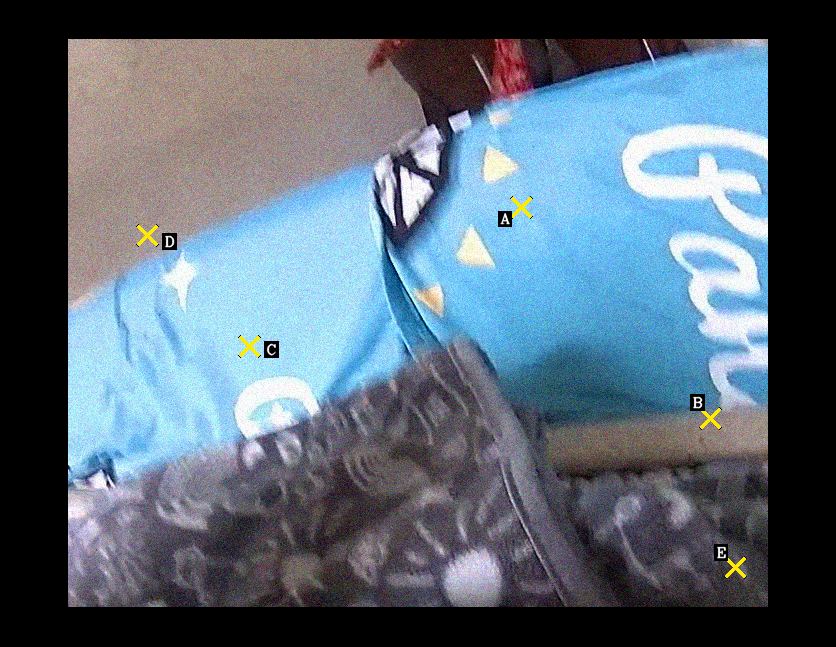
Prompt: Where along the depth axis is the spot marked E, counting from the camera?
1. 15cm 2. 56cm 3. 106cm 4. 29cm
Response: 1. 15cm

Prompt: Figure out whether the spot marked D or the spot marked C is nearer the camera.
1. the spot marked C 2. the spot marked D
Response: 1. the spot marked C

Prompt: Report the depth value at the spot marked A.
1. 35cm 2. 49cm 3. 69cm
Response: 1. 35cm

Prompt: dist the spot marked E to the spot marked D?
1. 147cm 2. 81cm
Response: 1. 147cm

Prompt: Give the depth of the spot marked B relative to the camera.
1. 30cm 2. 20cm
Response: 1. 30cm

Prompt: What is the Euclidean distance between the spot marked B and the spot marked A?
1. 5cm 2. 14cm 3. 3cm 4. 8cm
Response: 2. 14cm

